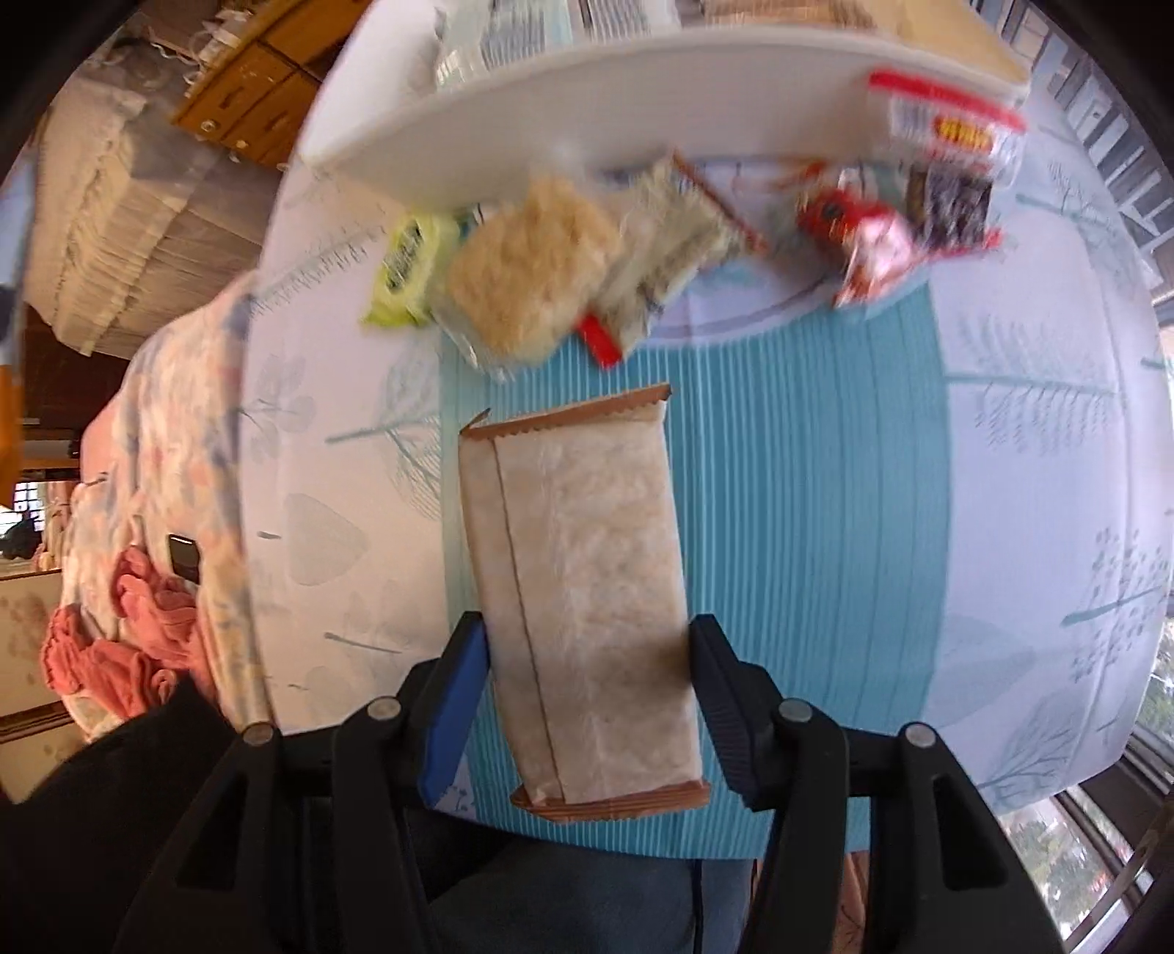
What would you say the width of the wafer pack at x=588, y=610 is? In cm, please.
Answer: It measures about 5.2 cm.
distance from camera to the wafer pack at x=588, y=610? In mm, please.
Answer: Around 109 mm.
